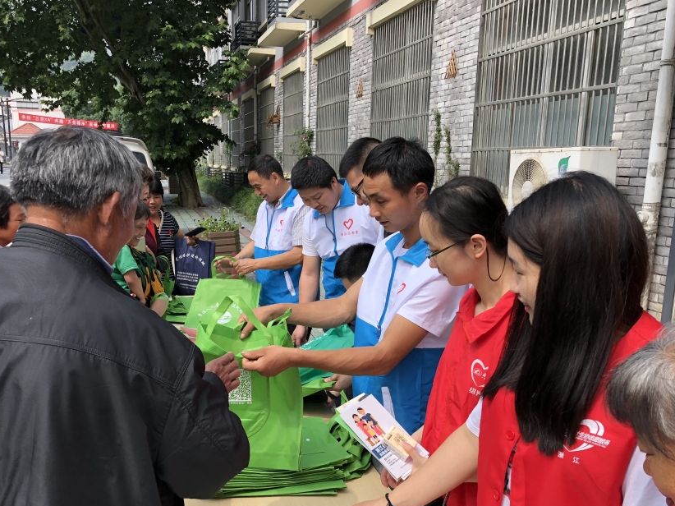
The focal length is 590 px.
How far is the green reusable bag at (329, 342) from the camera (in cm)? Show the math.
Endpoints: (299, 369), (354, 338)
Physical size ≈ 31.4 cm
Apparent size = √((354 − 299)² + (369 − 338)²) = 63 px
Depth = focal length × physical size ÷ apparent size = 590 × 31.4 ÷ 63 = 294.1 cm
